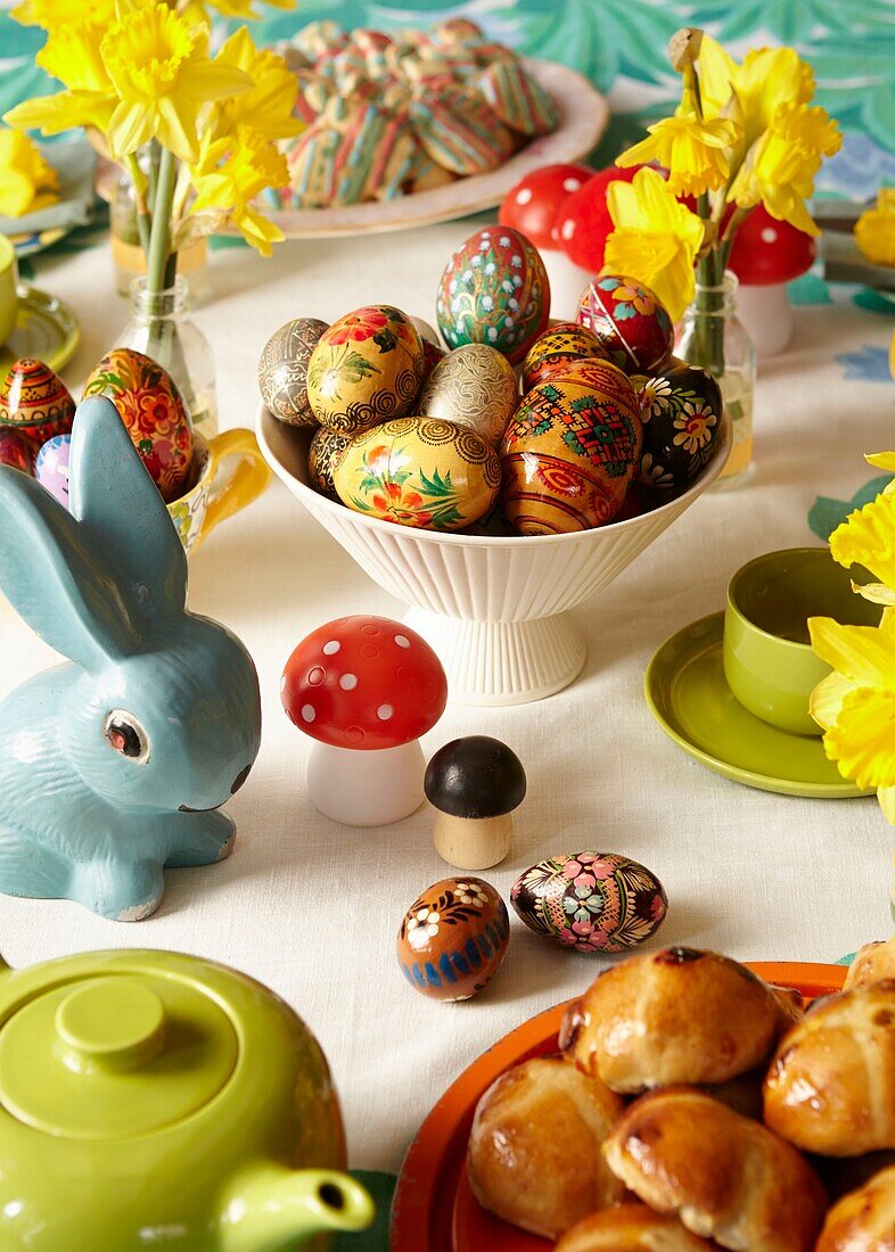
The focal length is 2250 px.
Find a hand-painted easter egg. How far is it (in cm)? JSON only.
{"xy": [571, 450], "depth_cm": 99.7}
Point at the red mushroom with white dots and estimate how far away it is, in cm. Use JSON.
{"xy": [366, 716], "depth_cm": 96.8}
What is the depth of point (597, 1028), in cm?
79.2
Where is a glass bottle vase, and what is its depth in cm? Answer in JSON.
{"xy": [725, 363], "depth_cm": 125.0}
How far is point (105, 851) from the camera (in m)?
0.947
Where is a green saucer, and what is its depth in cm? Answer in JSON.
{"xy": [729, 723], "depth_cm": 106.1}
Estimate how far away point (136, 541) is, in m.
0.897
